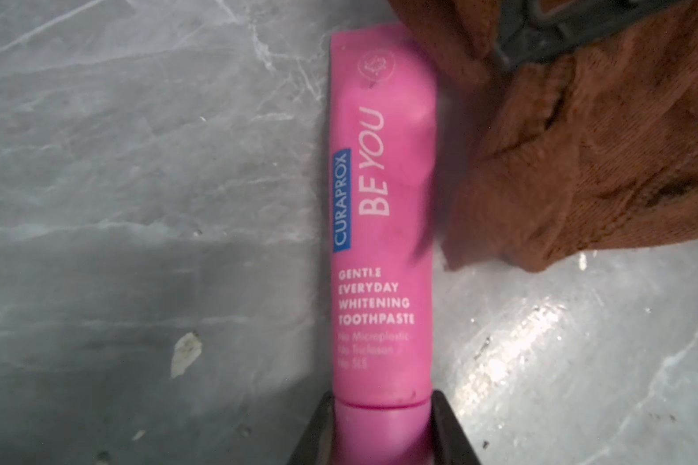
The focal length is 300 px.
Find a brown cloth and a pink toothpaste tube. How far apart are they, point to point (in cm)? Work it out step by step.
Brown cloth: pixel (633, 147), depth: about 11.4 cm
Pink toothpaste tube: pixel (383, 72), depth: about 9.8 cm
Difference in the image plane: about 9.8 cm
Depth difference = 11.4 - 9.8 = 1.6 cm
Straight-line distance = sqrt(difference in the image plane^2 + depth difference^2) = sqrt(9.8^2 + 1.6^2) = 9.9 cm
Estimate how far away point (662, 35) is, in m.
0.102
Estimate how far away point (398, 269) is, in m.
0.088
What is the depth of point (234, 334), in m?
0.101
